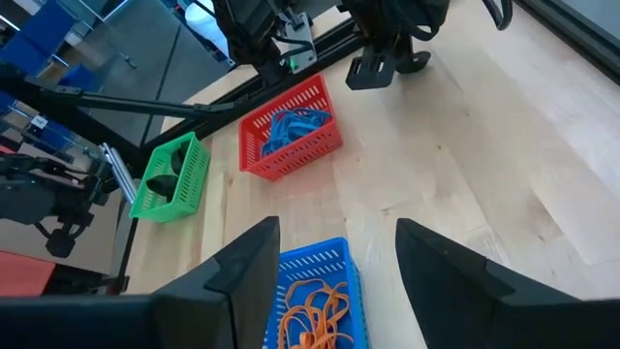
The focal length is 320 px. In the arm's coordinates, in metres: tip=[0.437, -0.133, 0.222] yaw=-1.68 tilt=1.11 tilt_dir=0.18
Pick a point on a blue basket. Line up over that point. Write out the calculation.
Blue basket: pixel (322, 261)
Spot straight below the gripper: (459, 344)
Offset right in the image ≈ -0.108 m
Offset up in the image ≈ 0.083 m
Image right, in the arm's axes = (cos(yaw), sin(yaw)) = (cos(-1.68), sin(-1.68)) = (-0.109, -0.994)
Image up, in the arm's axes = (-sin(yaw), cos(yaw)) = (0.994, -0.109)
Move = offset right × image right + offset up × image up = -0.108 × (-0.109, -0.994) + 0.083 × (0.994, -0.109) = (0.094, 0.098) m
Goal = tip + move = (0.437, -0.133) + (0.094, 0.098) = (0.531, -0.035) m
Length of the move = √(0.094² + 0.098²) = 0.136 m
Lined up already (within 0.02 m)? 0.136 ≥ 0.02, so no
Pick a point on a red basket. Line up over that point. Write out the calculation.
Red basket: pixel (306, 96)
Spot straight below the gripper: (459, 344)
Offset right in the image ≈ -0.117 m
Offset up in the image ≈ 0.345 m
Image right, in the arm's axes = (cos(yaw), sin(yaw)) = (cos(-1.68), sin(-1.68)) = (-0.109, -0.994)
Image up, in the arm's axes = (-sin(yaw), cos(yaw)) = (0.994, -0.109)
Move = offset right × image right + offset up × image up = -0.117 × (-0.109, -0.994) + 0.345 × (0.994, -0.109) = (0.356, 0.079) m
Goal = tip + move = (0.437, -0.133) + (0.356, 0.079) = (0.793, -0.054) m
Length of the move = √(0.356² + 0.079²) = 0.365 m
Lined up already (within 0.02 m)? 0.365 ≥ 0.02, so no
